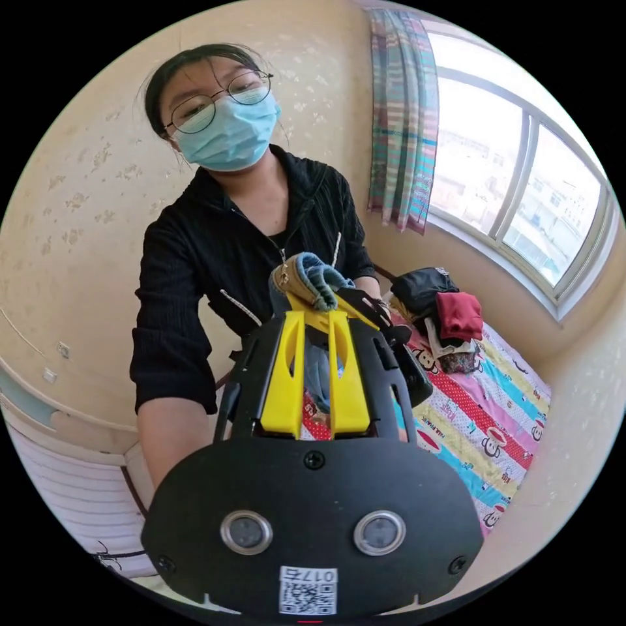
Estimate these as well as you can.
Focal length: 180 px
Prompt: How far is the surface at column 454, row 401 located from the surface at column 365, row 372, in millimeters?
Response: 1053 millimetres

Prompt: What's the depth to the surface at column 417, row 281, in millimeters?
Response: 935 millimetres

Prompt: What's the z-distance of the surface at column 454, row 401 from the camera, in millimeters?
Response: 732 millimetres

Prompt: I'd like the distance from the camera to the surface at column 365, row 372. Report lengths in millimeters.
Response: 77 millimetres

Prompt: What depth would a depth sensor at the camera report for the surface at column 346, row 401, in millimeters?
Response: 67 millimetres

